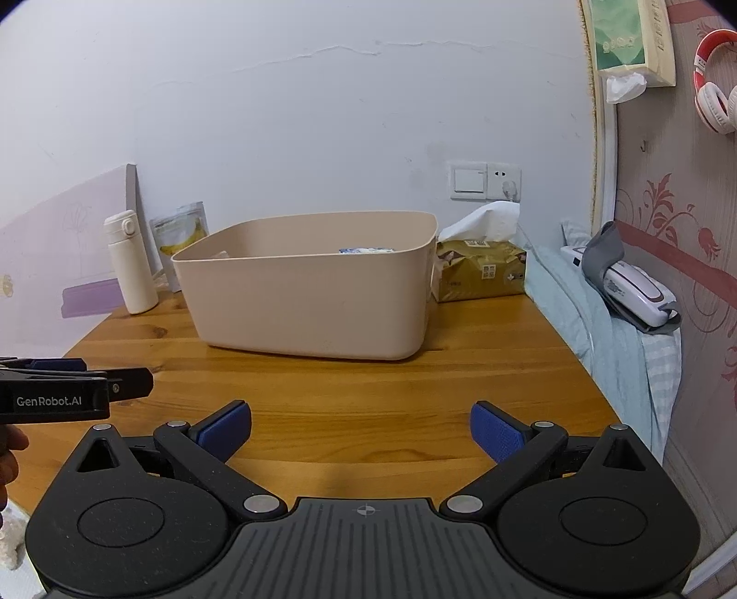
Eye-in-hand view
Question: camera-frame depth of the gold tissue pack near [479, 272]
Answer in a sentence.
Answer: The gold tissue pack near [479, 272] is at a depth of 43.8 cm.

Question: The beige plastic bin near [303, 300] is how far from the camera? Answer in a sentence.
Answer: Seen from the camera, the beige plastic bin near [303, 300] lies at a depth of 31.3 cm.

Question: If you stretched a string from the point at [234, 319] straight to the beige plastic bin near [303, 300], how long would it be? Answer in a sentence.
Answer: Going straight from the point at [234, 319] to the beige plastic bin near [303, 300] covers 9.3 cm.

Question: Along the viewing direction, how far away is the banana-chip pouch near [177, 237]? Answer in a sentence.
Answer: The banana-chip pouch near [177, 237] is at a depth of 57.0 cm.

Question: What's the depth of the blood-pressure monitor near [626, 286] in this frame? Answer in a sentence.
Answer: The scene depth at the blood-pressure monitor near [626, 286] is 44.9 cm.

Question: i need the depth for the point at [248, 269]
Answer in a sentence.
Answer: Measured from the camera, the point at [248, 269] is 30.6 cm away.

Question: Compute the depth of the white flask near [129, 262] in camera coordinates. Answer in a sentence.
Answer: Along the camera's viewing axis, the white flask near [129, 262] is 47.8 cm out.

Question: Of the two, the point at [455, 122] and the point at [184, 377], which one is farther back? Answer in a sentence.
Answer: Of the point at [455, 122] and the point at [184, 377], the one with the larger depth is the point at [455, 122].

